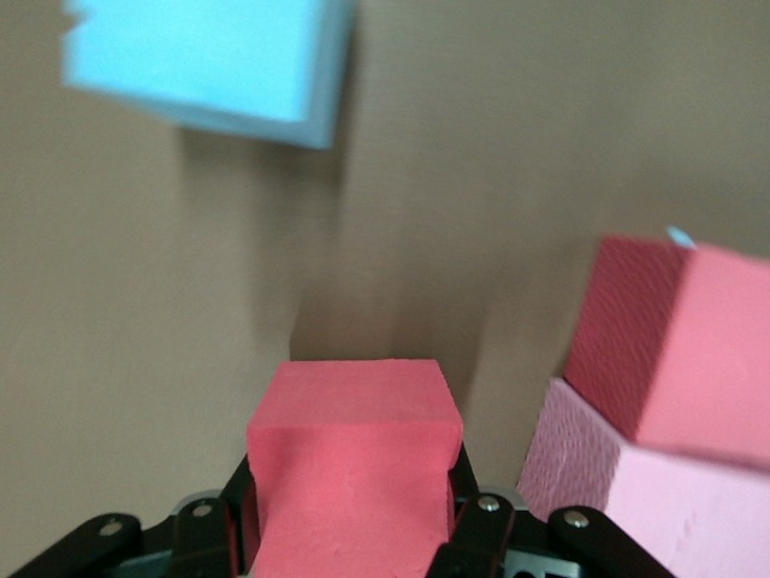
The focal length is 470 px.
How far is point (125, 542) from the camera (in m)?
0.101
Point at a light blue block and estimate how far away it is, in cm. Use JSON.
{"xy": [236, 66], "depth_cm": 11.8}
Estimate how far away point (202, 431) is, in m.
0.197
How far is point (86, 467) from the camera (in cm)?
20.0
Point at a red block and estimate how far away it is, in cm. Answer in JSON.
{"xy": [669, 355], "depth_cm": 13.1}
